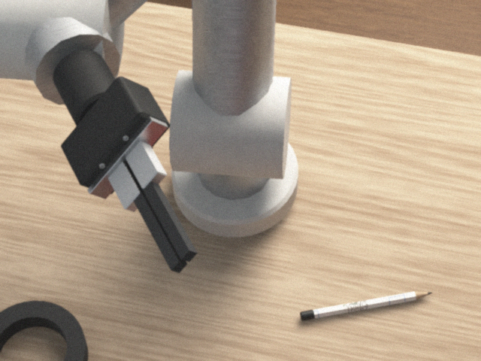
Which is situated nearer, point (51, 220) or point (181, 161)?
point (181, 161)

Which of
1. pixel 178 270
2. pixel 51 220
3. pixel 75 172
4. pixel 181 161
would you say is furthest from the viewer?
pixel 51 220

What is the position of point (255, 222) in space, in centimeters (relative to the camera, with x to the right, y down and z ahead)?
(1.6, 4.6, 135.4)

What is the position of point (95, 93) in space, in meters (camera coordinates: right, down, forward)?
(-0.129, -0.077, 1.093)

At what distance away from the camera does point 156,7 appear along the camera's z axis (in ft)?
5.134

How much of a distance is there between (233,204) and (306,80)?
21.8 cm

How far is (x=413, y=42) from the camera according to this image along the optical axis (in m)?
2.493

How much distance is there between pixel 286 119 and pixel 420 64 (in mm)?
289

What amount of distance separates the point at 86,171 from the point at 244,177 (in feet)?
0.956

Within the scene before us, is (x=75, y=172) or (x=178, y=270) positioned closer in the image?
(x=178, y=270)

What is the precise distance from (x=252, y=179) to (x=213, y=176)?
4.2 cm

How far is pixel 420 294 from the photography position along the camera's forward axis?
1.324 meters

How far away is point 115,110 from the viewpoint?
106.9 cm

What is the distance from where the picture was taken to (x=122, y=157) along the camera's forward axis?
1.066 meters

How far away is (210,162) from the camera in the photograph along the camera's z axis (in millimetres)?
1283

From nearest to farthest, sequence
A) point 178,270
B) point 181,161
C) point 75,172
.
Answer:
point 178,270 → point 75,172 → point 181,161

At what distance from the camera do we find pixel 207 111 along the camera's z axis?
1.264 m

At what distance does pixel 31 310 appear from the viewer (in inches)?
51.54

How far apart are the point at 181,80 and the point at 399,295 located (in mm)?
329

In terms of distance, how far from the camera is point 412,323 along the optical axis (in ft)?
4.312

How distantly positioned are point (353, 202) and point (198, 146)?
0.734 ft

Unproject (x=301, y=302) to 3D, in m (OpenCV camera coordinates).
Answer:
(0.066, 0.132, 1.332)
